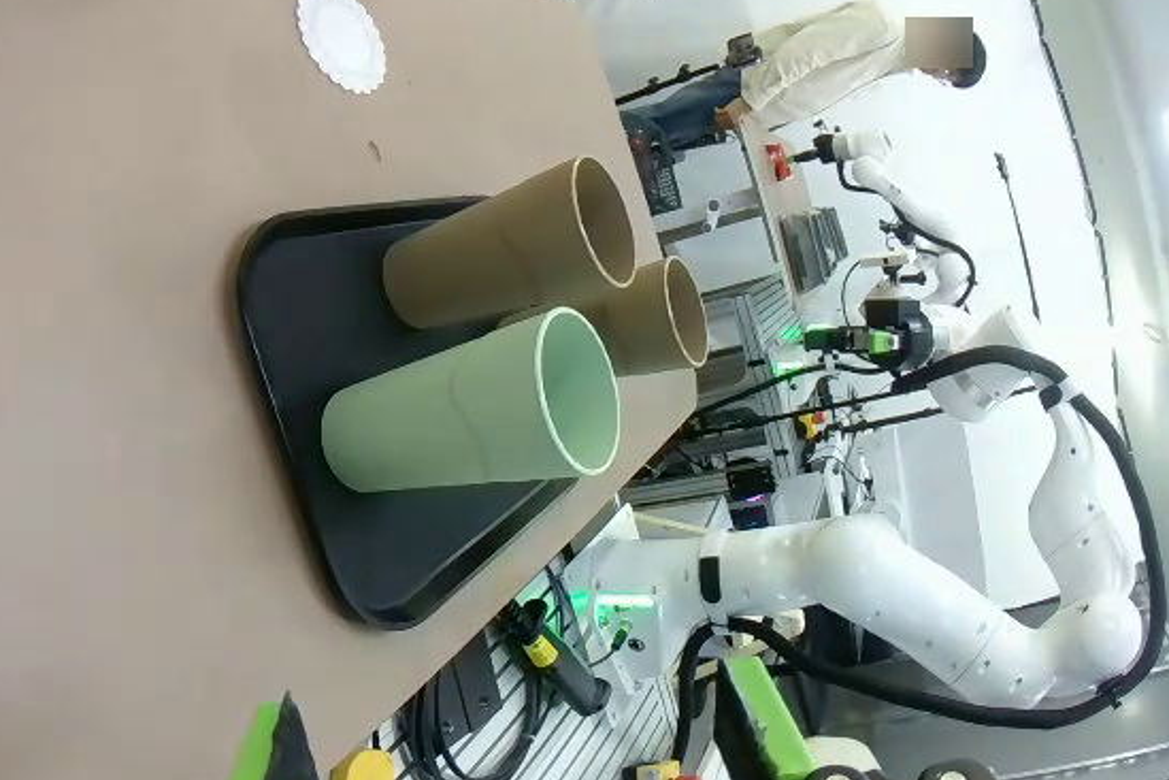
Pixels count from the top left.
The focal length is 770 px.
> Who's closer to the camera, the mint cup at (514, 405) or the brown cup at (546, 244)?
mint cup
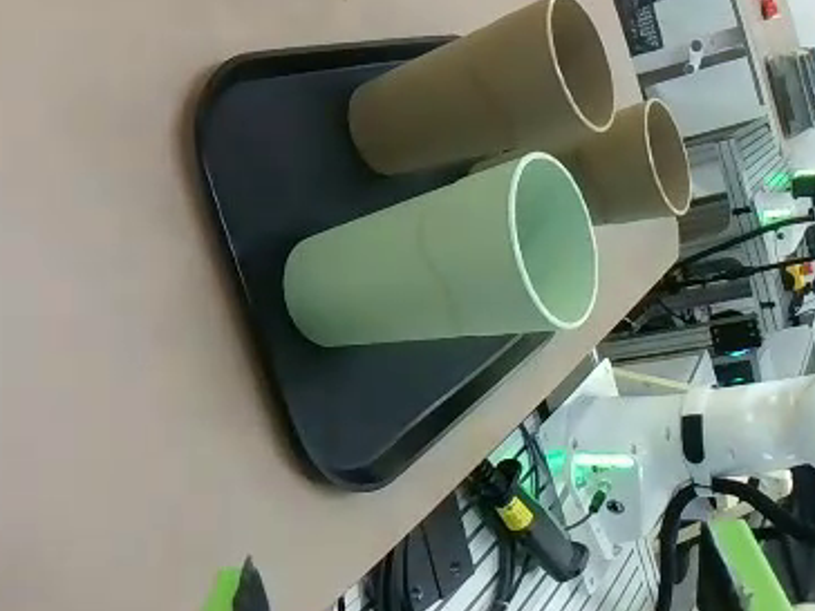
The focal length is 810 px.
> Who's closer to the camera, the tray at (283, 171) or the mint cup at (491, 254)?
mint cup
